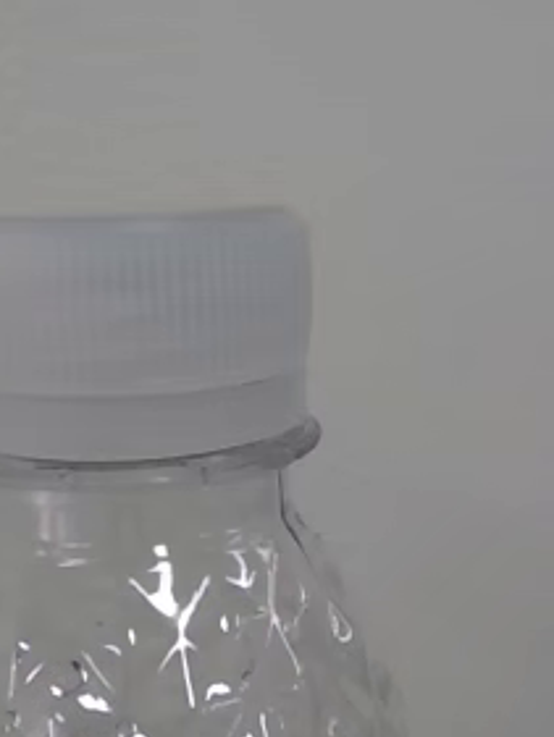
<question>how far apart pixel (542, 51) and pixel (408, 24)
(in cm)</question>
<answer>4.3 centimeters</answer>
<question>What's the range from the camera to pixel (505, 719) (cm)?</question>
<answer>30.0 centimeters</answer>
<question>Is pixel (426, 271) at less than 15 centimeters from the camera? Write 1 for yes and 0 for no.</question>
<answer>0</answer>
